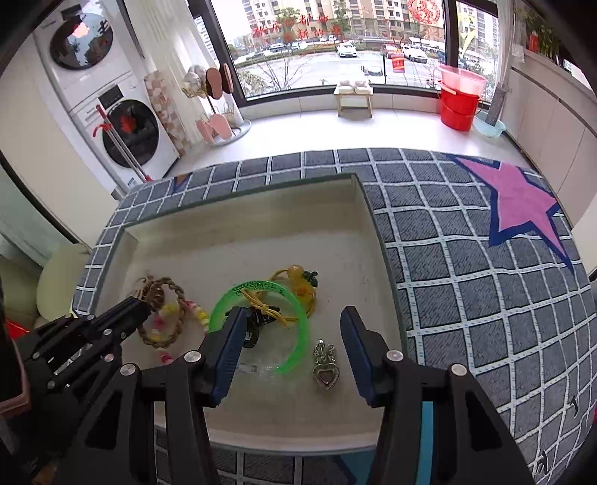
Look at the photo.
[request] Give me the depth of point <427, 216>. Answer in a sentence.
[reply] The distance between the lens and point <427, 216> is 0.191 m.
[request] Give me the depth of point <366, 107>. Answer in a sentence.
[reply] The distance between the lens and point <366, 107> is 1.352 m.
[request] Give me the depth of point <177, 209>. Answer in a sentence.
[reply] The distance between the lens and point <177, 209> is 0.226 m.
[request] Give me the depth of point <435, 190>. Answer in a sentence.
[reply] The distance between the lens and point <435, 190> is 0.206 m.
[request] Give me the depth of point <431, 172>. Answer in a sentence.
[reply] The distance between the lens and point <431, 172> is 0.222 m.
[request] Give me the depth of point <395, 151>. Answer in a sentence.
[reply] The distance between the lens and point <395, 151> is 0.251 m.
